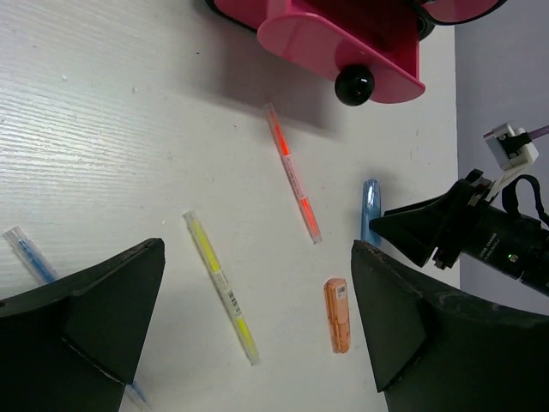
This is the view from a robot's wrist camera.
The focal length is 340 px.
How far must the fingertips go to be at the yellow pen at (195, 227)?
13.2 centimeters.

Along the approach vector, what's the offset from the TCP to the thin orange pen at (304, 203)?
14.5 centimeters.

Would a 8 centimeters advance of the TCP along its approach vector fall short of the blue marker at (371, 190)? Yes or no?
Yes.

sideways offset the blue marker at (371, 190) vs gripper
Right by 13.5 centimeters.

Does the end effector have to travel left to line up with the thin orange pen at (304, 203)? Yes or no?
No.

